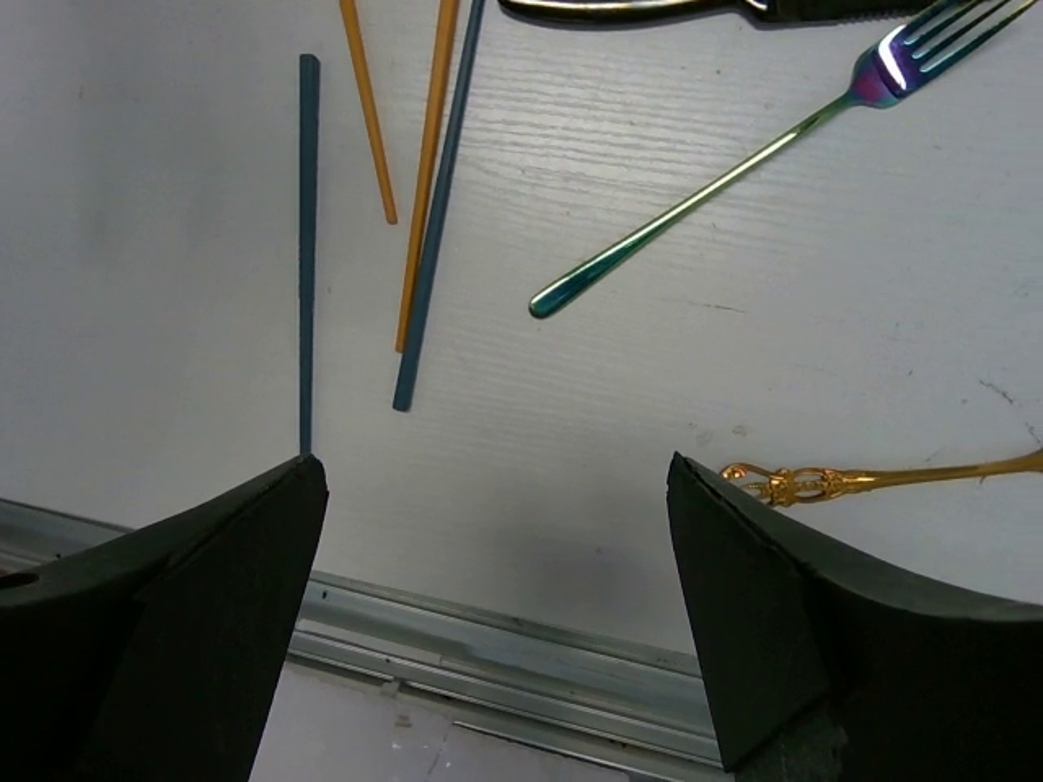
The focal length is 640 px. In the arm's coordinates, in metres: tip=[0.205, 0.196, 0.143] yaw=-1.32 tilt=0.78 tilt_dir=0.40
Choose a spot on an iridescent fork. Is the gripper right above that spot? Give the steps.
Iridescent fork: pixel (882, 75)
Where the gripper would land: (554, 402)
Gap right in the image: about 0.125 m
Gap up in the image: about 0.130 m
Image right, in the arm's axes = (cos(yaw), sin(yaw)) = (cos(-1.32), sin(-1.32)) = (0.248, -0.969)
Image up, in the arm's axes = (-sin(yaw), cos(yaw)) = (0.969, 0.248)
Move = gap right * image right + gap up * image up = 0.125 * (0.248, -0.969) + 0.130 * (0.969, 0.248) = (0.157, -0.089) m
Target = tip + move = (0.205, 0.196) + (0.157, -0.089) = (0.362, 0.107) m
Distance to move = sqrt(0.157^2 + (-0.089)^2) = 0.180 m
Lined up (within 0.02 m)? 0.180 >= 0.02, so no
